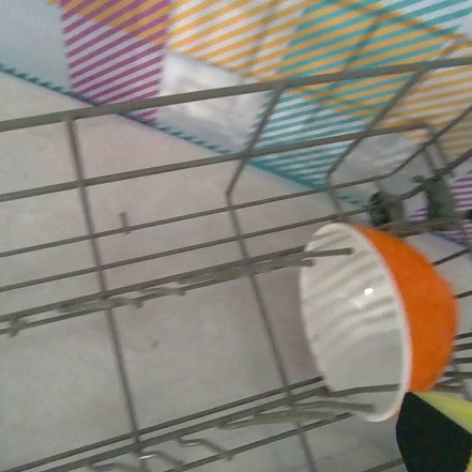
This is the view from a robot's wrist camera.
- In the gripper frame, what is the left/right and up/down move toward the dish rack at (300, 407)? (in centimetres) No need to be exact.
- right: 8cm, then down: 15cm
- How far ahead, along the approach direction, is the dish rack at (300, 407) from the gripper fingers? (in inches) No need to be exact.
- about 6in
